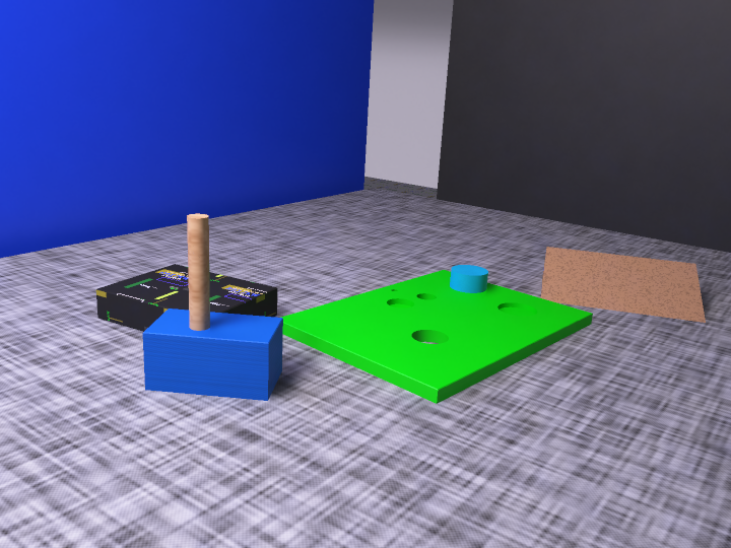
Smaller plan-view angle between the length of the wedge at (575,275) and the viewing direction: 76 deg
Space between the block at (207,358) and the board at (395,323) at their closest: 0.04 m
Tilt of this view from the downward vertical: 73 deg
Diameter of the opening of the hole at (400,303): 0.02 m
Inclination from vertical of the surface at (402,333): 90 deg
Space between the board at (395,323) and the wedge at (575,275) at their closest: 0.02 m
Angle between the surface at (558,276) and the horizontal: 21 deg
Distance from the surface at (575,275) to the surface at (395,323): 0.22 m
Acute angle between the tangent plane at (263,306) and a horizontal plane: 90 deg
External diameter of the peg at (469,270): 0.03 m
